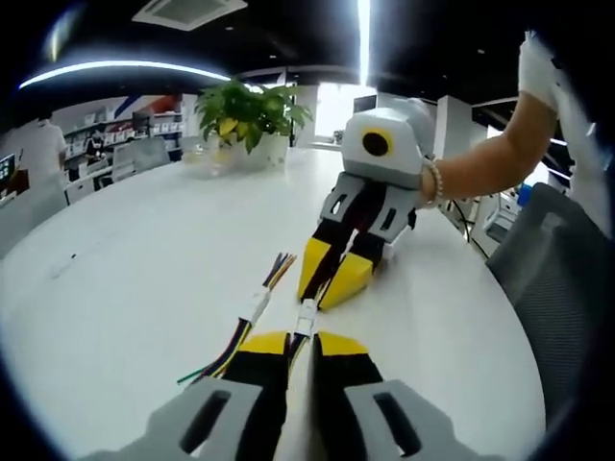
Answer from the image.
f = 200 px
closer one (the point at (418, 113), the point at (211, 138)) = point at (418, 113)
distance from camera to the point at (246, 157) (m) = 0.57
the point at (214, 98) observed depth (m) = 0.46
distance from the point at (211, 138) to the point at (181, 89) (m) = 5.98
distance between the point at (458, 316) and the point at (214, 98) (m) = 0.72
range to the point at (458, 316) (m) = 0.14
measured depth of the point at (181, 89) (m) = 3.76
